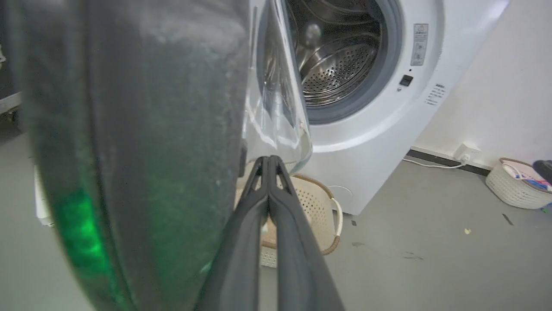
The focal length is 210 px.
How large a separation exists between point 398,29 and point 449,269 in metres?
0.753

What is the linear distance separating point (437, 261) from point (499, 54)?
888 mm

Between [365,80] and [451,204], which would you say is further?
[451,204]

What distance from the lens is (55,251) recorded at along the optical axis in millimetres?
477

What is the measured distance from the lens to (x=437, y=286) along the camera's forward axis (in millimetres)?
606

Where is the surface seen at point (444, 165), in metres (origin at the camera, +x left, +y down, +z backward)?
(-0.963, 0.081, -1.149)

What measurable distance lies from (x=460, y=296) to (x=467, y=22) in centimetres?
73.9

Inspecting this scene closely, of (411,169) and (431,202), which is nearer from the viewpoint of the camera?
(431,202)

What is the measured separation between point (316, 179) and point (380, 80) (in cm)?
32.3

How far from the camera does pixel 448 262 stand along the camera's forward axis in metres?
0.677

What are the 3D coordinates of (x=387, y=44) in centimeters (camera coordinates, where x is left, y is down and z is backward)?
(-23.7, -22.0, -42.7)

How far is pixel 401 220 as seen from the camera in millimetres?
789

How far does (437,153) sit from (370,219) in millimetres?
695

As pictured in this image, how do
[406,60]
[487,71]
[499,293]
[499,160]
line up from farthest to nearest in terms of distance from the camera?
[499,160], [487,71], [499,293], [406,60]

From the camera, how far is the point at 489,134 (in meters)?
1.025

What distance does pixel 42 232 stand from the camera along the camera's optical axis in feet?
1.657

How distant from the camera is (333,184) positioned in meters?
0.645

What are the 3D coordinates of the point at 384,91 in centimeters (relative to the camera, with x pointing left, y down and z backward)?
(-26.0, -13.8, -48.5)

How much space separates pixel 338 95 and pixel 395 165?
0.249 metres

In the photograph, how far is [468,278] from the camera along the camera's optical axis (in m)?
0.641

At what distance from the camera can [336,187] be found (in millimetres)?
652

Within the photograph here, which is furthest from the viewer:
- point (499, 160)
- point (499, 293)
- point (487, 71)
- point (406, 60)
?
point (499, 160)

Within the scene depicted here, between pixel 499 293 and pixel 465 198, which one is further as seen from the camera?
pixel 465 198
